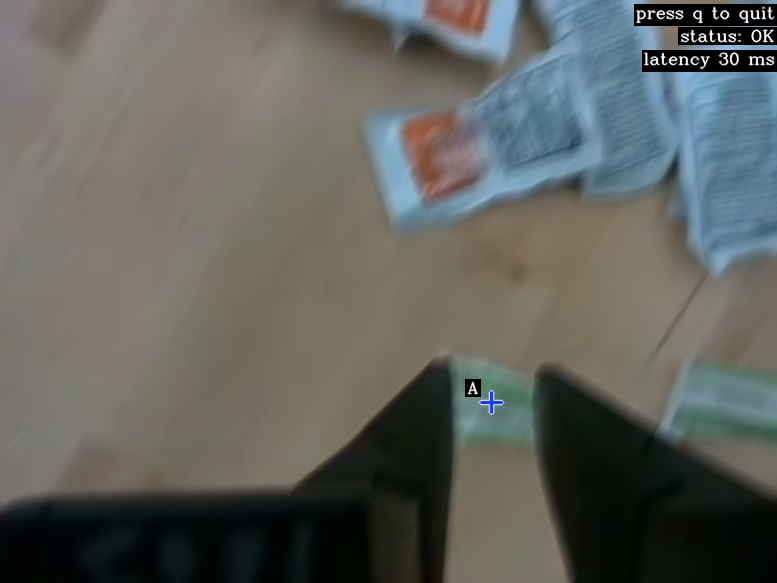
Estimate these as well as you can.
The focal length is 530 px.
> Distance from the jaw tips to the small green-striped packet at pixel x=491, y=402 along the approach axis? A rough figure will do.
approximately 32 millimetres
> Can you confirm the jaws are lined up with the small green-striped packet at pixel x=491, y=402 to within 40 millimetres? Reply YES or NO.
YES
